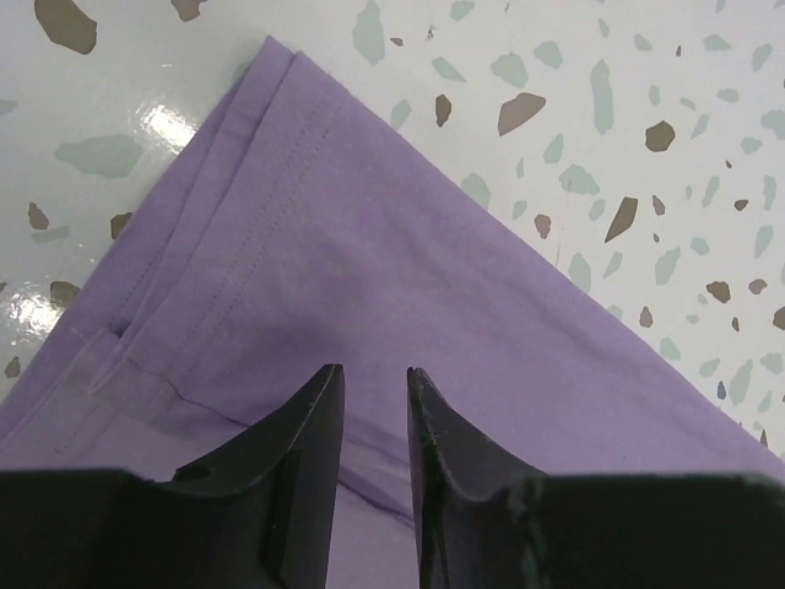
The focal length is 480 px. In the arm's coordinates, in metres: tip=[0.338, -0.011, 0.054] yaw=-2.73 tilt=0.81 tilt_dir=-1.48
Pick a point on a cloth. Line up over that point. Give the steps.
Cloth: at (301, 242)
Spot straight below the gripper: (345, 351)
Error right in the image ≈ -0.017 m
Error up in the image ≈ 0.042 m
Image right, in the arm's axes = (cos(yaw), sin(yaw)) = (cos(-2.73), sin(-2.73)) = (-0.916, -0.400)
Image up, in the arm's axes = (-sin(yaw), cos(yaw)) = (0.400, -0.916)
Move = error right × image right + error up × image up = -0.017 × (-0.916, -0.400) + 0.042 × (0.400, -0.916) = (0.032, -0.032) m
Goal = tip + move = (0.338, -0.011) + (0.032, -0.032) = (0.370, -0.043) m
Length of the move = √(0.032² + (-0.032)²) = 0.045 m
Lined up already (within 0.02 m)? 0.045 ≥ 0.02, so no
